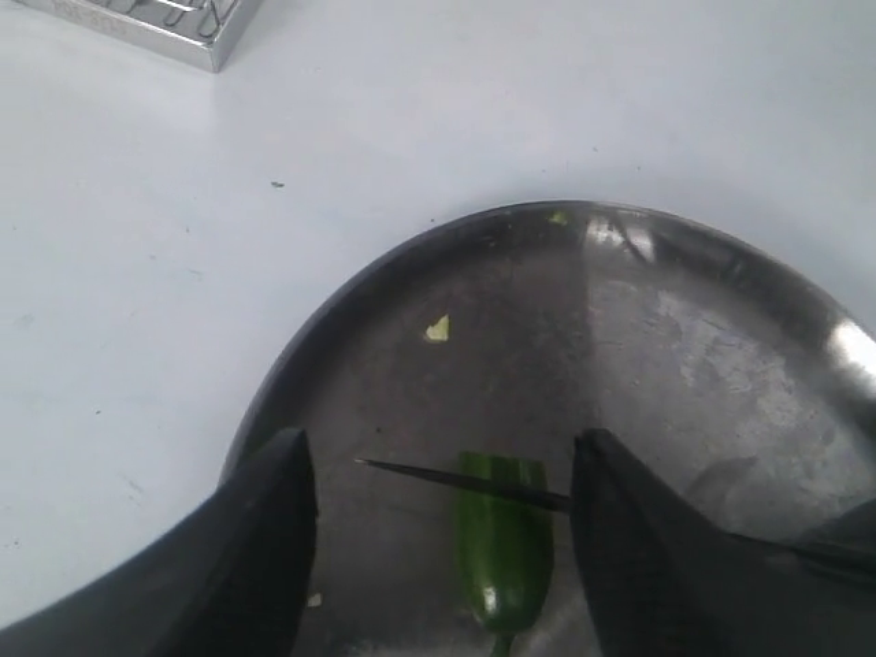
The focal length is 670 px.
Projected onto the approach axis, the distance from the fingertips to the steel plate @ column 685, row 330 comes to fourteen centimetres.
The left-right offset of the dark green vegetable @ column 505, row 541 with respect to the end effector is two centimetres right.
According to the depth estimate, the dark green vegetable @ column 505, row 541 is twenty centimetres from the camera.
